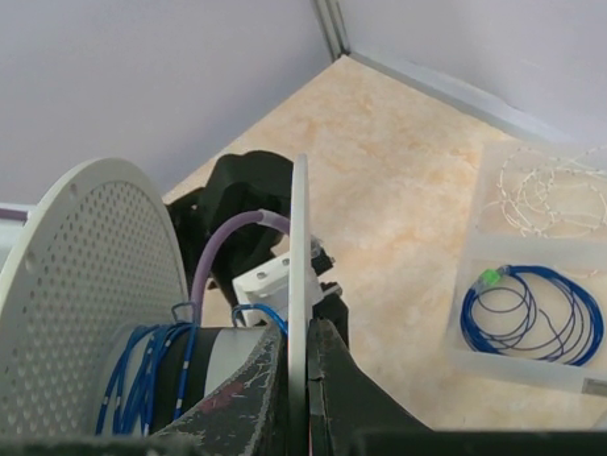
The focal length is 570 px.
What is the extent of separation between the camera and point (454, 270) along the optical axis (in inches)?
26.63

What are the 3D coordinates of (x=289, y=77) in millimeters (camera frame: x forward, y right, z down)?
(1027, -24, -267)

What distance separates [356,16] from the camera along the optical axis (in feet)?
3.168

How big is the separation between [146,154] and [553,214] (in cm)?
62.0

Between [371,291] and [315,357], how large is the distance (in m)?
0.592

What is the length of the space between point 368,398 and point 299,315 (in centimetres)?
4.4

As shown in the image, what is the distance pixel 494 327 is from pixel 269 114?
1.762 feet

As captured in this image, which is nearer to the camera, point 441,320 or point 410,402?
point 410,402

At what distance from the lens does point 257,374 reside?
0.100m

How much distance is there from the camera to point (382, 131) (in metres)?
0.861

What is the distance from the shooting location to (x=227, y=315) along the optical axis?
0.729m

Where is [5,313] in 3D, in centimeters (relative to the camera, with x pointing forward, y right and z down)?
(12.4, -6.4, 1.8)

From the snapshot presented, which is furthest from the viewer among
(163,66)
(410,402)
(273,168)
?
(163,66)

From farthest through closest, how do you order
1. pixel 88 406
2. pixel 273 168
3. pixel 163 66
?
pixel 163 66 → pixel 273 168 → pixel 88 406

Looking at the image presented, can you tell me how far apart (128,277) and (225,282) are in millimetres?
288

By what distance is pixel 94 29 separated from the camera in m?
0.792

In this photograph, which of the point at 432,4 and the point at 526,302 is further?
the point at 432,4

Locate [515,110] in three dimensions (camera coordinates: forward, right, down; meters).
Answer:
(0.795, 0.298, -0.165)

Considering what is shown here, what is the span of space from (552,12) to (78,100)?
63.2 cm

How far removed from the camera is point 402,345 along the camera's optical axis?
63.9cm

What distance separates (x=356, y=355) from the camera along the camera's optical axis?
2.128ft

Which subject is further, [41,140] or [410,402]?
[41,140]

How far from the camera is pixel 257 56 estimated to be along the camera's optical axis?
3.181ft
